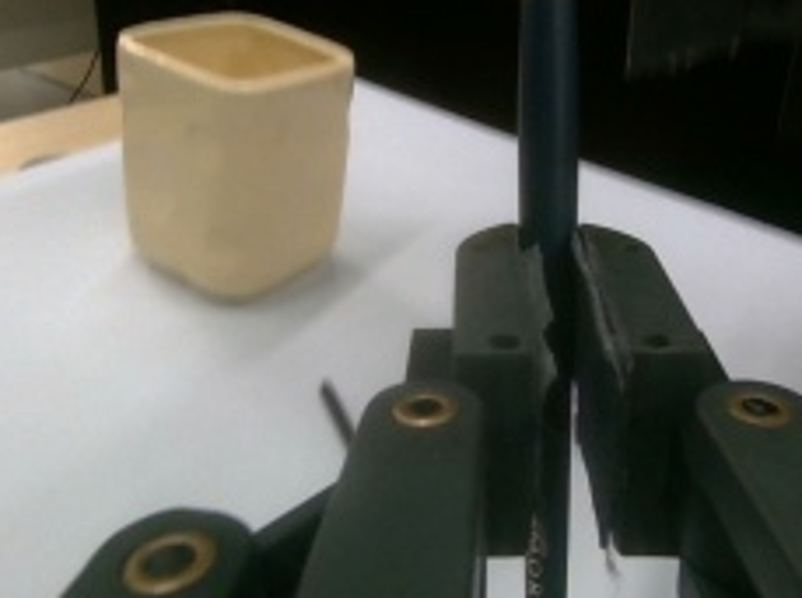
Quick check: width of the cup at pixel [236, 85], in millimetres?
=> To fit around the cup at pixel [236, 85], the fingers should spread 97 millimetres.
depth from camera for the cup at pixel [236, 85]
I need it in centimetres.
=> In camera coordinates, the cup at pixel [236, 85] has a depth of 30 centimetres.
